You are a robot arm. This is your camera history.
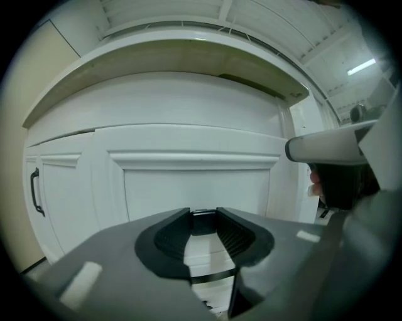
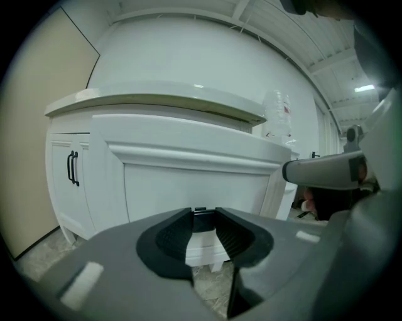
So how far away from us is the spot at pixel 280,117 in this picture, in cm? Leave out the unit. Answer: 62.0
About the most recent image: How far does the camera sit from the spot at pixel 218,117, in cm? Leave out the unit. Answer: 26.9
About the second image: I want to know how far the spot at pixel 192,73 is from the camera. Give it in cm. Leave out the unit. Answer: 65.3
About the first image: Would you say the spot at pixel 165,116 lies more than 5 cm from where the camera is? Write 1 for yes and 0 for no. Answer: 1
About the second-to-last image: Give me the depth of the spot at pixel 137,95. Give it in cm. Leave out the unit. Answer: 10.4
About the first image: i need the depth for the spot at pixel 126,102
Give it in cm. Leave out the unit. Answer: 10.1
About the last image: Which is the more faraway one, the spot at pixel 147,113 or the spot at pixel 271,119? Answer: spot at pixel 271,119
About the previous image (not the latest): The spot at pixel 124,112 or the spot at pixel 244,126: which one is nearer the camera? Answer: spot at pixel 124,112
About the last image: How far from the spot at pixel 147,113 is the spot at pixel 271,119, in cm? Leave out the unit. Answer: 91.1
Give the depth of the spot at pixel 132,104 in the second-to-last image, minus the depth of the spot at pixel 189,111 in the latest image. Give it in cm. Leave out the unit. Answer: -14.7
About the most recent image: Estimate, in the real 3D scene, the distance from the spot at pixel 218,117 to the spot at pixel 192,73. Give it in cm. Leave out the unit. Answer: 74.7
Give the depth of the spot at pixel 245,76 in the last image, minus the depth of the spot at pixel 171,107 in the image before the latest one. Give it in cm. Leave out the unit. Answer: 63.0
